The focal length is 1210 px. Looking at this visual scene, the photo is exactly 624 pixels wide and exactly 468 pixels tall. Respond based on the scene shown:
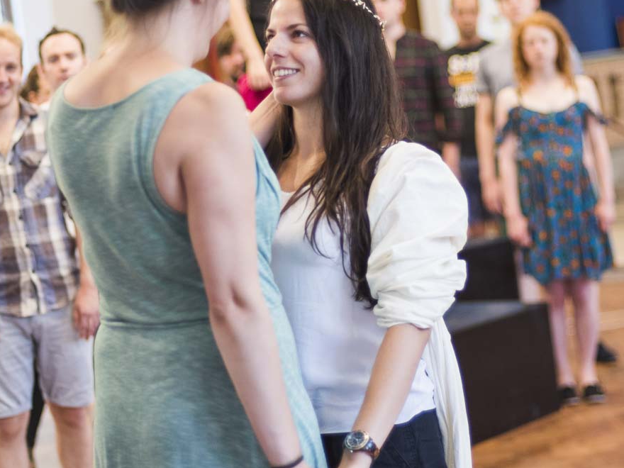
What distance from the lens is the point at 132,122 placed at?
1539 mm

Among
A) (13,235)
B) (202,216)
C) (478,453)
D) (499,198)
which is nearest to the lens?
(202,216)

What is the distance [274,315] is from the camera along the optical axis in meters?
1.65

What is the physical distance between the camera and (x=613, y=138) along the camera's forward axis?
10.5 meters

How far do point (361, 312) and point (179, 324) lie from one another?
35cm

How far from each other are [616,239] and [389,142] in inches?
299

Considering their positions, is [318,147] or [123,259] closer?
[123,259]

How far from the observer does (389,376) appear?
69.0 inches

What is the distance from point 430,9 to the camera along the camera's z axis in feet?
39.1

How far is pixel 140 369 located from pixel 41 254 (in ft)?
6.81

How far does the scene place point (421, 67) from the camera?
5.35 m

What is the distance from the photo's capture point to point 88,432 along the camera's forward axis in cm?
390

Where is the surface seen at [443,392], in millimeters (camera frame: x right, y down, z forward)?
(213, 256, 1966)

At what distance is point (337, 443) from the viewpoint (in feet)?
6.04

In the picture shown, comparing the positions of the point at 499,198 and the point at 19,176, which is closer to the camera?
the point at 19,176

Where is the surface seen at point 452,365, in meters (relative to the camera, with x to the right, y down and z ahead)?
(0.23, 0.21, 1.97)

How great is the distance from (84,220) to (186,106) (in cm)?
23

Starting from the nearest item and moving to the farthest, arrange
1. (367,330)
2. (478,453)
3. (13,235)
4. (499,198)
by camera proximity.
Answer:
(367,330) → (13,235) → (478,453) → (499,198)

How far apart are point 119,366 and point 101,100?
1.19 feet

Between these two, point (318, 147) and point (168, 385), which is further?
point (318, 147)

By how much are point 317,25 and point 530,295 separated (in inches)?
175

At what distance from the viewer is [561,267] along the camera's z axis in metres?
4.76

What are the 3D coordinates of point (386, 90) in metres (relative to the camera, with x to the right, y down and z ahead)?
(0.12, -0.23, 1.91)
